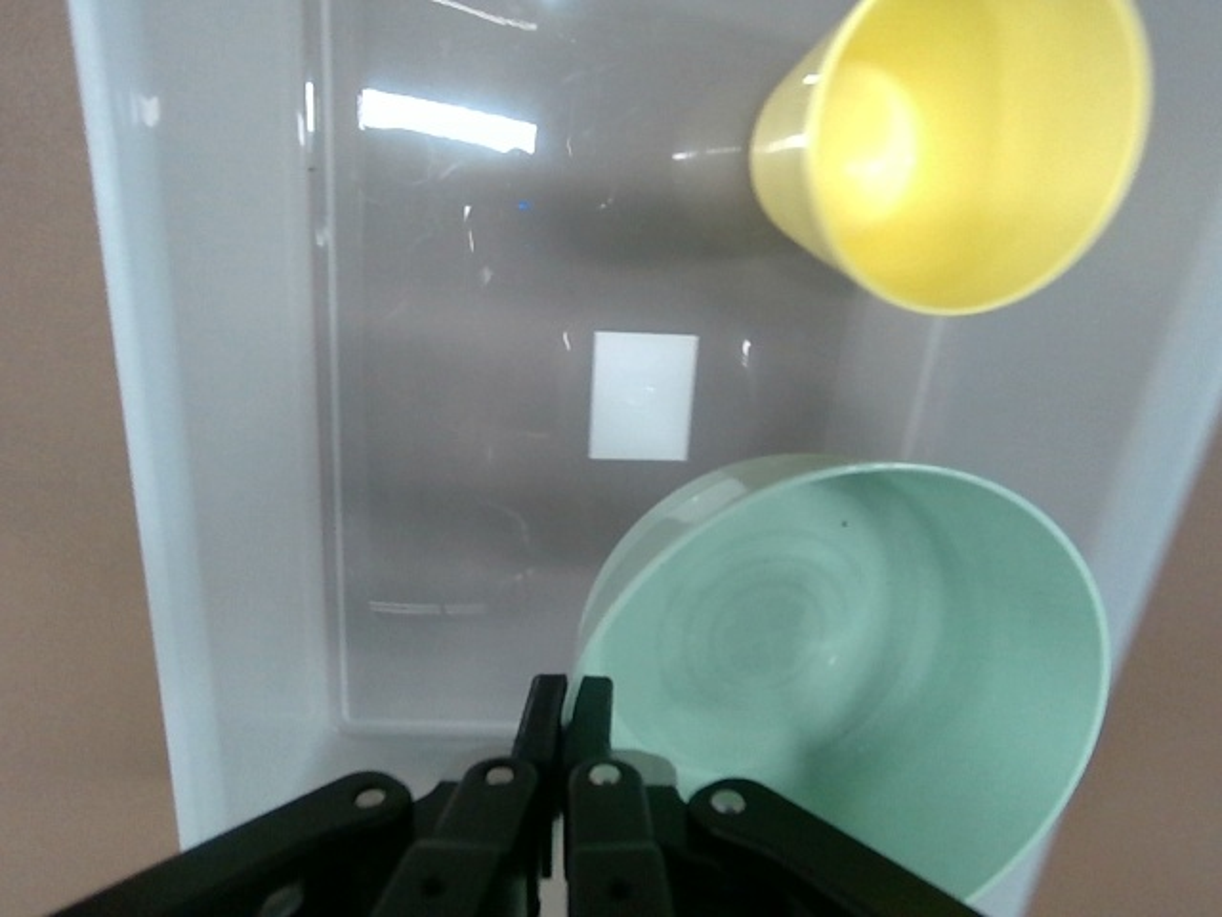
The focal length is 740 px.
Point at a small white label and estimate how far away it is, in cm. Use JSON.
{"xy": [642, 396], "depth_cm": 26.1}
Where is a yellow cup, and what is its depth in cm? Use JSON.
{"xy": [955, 144], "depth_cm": 22.1}
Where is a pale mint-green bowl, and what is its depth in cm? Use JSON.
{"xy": [862, 671], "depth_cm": 20.2}
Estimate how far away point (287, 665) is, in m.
0.257
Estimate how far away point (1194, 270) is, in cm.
26.6
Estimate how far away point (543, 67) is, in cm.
22.2
